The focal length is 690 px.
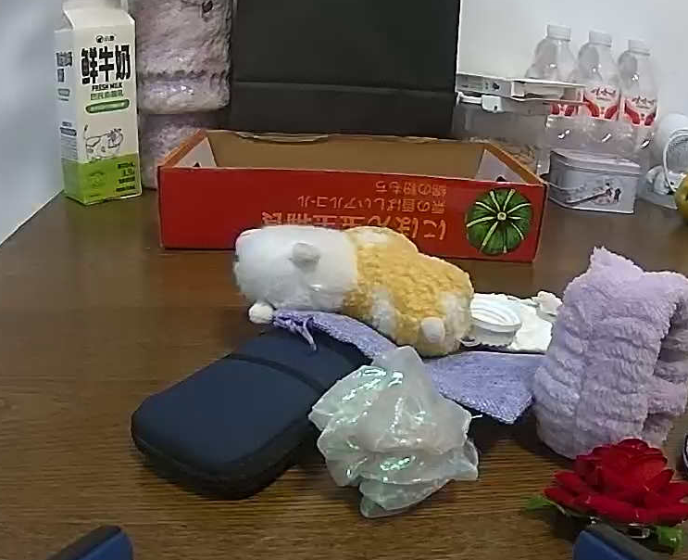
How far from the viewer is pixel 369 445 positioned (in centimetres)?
25.1

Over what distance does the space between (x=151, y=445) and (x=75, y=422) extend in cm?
6.9

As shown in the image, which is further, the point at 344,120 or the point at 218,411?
the point at 344,120

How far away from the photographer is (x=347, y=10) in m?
0.747

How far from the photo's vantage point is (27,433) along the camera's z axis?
31.2 cm

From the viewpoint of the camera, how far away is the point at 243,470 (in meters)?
0.268

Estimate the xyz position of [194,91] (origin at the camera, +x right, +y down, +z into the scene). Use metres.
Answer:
(-0.167, -0.215, 0.750)

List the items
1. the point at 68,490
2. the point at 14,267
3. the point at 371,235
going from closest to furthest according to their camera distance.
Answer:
the point at 68,490 < the point at 371,235 < the point at 14,267

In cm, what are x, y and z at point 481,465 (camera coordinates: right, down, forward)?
(6.4, 8.5, 30.6)

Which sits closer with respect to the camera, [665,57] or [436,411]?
[436,411]

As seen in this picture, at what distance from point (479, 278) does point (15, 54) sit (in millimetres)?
687

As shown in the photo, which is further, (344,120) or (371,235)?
(344,120)

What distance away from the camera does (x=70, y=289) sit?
49.2 centimetres

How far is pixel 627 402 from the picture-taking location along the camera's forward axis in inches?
10.68

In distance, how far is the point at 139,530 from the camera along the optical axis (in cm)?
25.2

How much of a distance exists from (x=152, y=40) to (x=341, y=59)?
21.4cm

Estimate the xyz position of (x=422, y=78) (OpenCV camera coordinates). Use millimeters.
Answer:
(89, -233, 770)

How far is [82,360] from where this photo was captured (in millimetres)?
388

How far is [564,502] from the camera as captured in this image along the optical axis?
25.3 centimetres

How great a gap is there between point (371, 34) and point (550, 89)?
217mm

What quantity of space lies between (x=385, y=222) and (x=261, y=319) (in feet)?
0.754

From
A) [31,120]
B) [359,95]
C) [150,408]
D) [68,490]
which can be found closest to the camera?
[68,490]

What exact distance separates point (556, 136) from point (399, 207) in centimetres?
39.8
